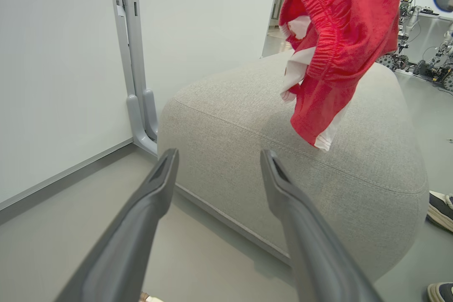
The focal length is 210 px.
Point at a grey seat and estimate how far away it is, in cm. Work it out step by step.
Position in the image: (225, 118)
Opposite edges: (159, 123), (427, 184)
Size in the image = sqrt((427 - 159)^2 + (184 - 123)^2) = 275 px
Real size: about 51.7 cm
Distance = focal length * real size / size in the image = 210 * 51.7 / 275 = 39.5 cm
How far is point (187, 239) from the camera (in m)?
0.538
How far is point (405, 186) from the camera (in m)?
0.298
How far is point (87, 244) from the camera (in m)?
0.497
